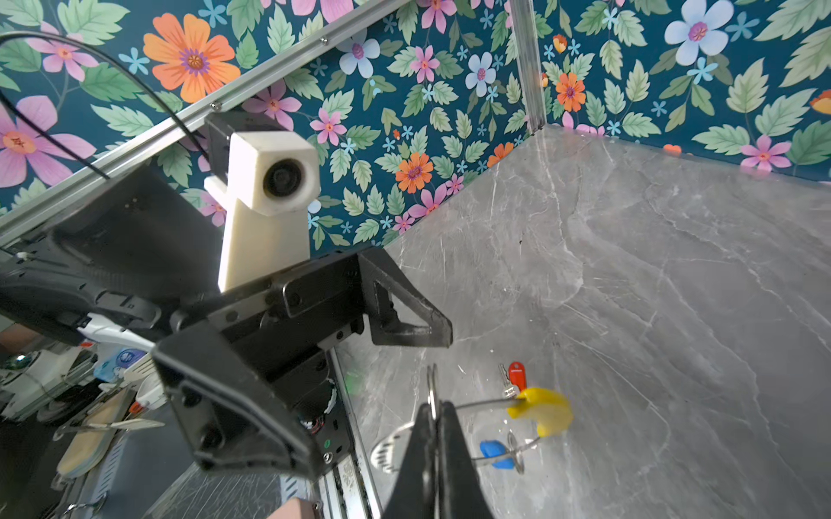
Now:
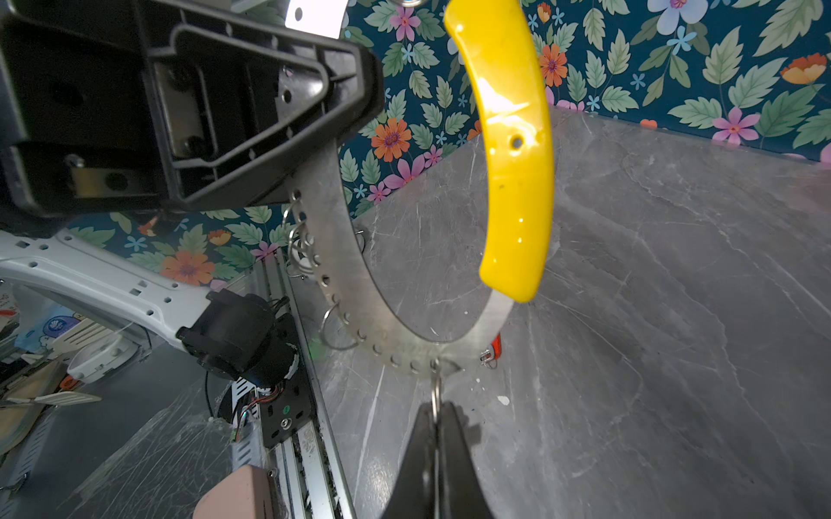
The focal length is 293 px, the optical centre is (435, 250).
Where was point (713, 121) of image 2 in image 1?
[741, 148]
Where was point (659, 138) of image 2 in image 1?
[684, 166]
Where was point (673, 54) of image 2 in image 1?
[694, 83]
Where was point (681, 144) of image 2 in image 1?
[706, 172]
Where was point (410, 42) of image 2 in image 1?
[430, 82]
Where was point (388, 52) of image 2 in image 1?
[410, 94]
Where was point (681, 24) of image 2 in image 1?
[700, 55]
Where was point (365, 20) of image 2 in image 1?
[387, 68]
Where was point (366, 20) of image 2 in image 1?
[389, 68]
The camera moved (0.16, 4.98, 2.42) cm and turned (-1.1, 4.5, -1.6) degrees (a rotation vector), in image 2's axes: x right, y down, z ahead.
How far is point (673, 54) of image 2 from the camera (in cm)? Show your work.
Match in image 1: (694, 83)
Lens distortion: small, but non-square pixels can throw off triangulation
Depth by eye ≈ 48.8 cm
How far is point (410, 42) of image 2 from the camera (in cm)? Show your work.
Match in image 1: (430, 82)
Lens distortion: small, but non-square pixels can throw off triangulation
Depth by eye ≈ 63.0 cm
